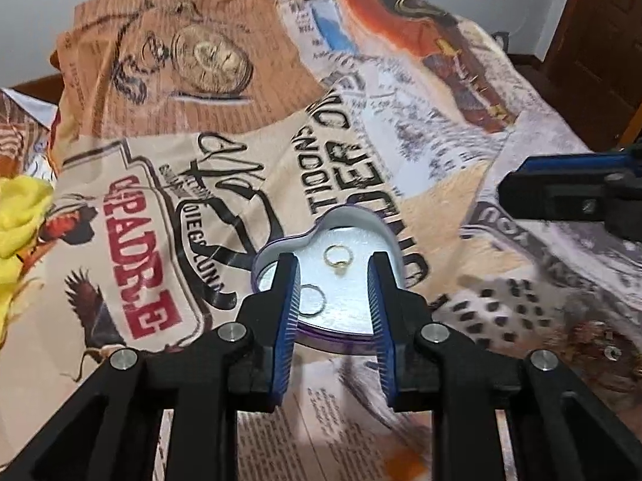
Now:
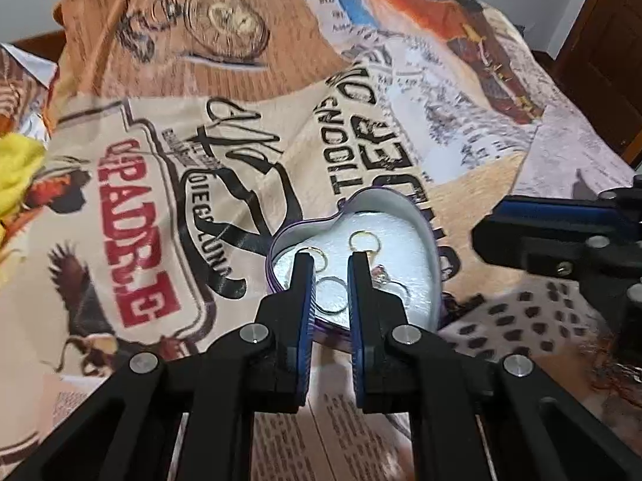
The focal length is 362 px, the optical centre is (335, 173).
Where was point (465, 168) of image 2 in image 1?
[433, 180]
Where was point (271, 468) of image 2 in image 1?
[262, 454]
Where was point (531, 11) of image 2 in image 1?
[514, 16]
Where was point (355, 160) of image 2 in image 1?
[330, 181]
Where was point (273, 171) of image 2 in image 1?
[256, 198]
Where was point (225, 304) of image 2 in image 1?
[219, 314]
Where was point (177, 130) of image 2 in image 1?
[172, 164]
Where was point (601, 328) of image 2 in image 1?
[569, 318]
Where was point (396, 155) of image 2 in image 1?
[368, 174]
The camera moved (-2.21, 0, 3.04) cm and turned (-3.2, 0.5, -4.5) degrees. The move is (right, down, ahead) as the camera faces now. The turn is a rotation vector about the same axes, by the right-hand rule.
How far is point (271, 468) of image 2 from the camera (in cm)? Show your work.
In image 1: (262, 454)
Lens distortion: too large to triangulate
Depth by eye ≈ 12.9 cm
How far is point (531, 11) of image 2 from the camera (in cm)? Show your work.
In image 1: (514, 16)
Lens distortion: too large to triangulate
Depth by eye ≈ 166.2 cm
